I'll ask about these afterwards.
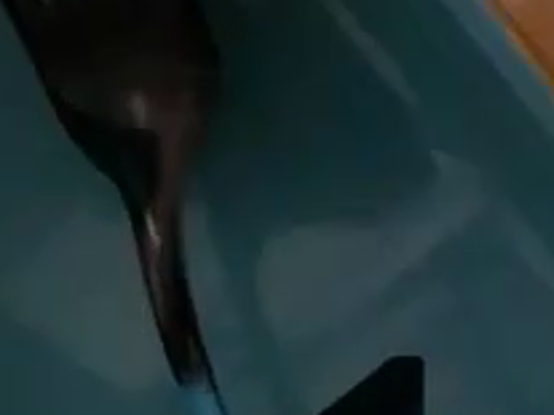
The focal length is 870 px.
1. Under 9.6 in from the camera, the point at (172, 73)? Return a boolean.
True
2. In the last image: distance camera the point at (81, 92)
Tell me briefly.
Looks like 4.8 in.
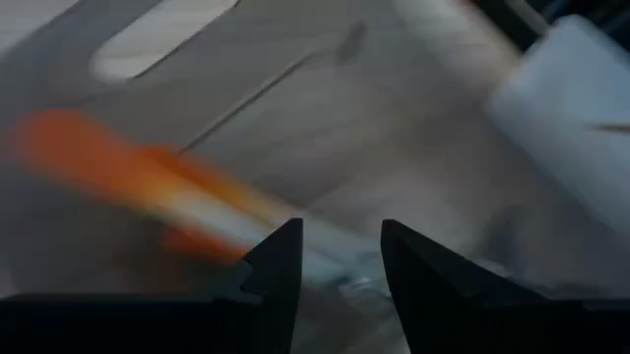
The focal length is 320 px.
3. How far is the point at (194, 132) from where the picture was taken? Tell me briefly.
7.1 in or so.
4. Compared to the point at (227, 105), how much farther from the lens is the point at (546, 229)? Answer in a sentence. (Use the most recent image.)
My estimate is 2.7 in.
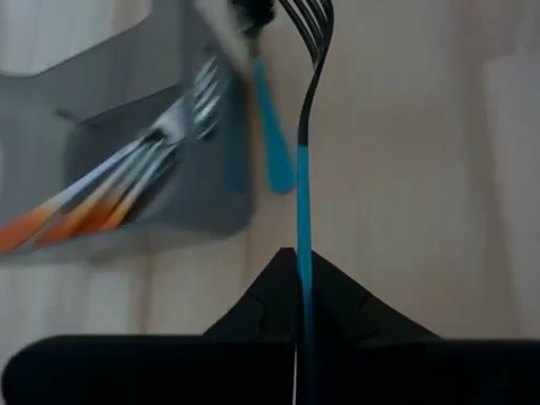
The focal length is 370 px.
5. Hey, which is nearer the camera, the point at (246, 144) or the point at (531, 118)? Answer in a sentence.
The closer one is the point at (531, 118).
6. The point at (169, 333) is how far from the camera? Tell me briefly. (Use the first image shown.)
Somewhere near 5.6 in.
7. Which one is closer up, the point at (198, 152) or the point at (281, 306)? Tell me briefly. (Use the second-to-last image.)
The point at (281, 306), it seems.
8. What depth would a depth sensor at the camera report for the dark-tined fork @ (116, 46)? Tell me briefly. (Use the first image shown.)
Somewhere near 4.7 in.
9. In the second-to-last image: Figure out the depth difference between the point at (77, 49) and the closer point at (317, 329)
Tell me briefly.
Looks like 1.0 in.
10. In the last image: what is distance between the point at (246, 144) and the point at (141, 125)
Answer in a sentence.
That's roughly 3.9 in.
